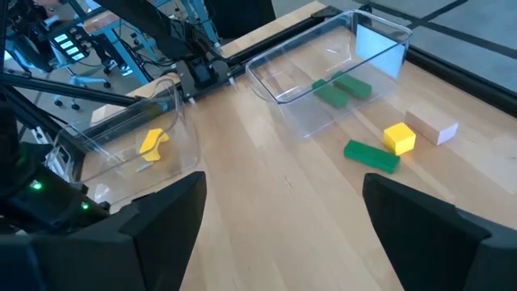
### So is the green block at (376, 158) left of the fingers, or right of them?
Right, no doubt.

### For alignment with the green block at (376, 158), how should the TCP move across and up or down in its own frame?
In the tool frame, pointing the fingers straight at the green block at (376, 158) calls for a shift of 6.2 inches right and 3.6 inches down.

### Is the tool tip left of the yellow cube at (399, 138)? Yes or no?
yes

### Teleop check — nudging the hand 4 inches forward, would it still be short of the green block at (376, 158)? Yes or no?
yes

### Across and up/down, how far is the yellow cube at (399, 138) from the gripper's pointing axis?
It's 7.4 inches right and 2.5 inches down in the gripper's frame.

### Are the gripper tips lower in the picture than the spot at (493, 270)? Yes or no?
No.

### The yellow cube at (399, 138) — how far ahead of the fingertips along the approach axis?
9.5 inches in the pointing direction.

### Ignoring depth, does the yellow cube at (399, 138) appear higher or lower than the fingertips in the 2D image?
The yellow cube at (399, 138) is higher in the 2D image.

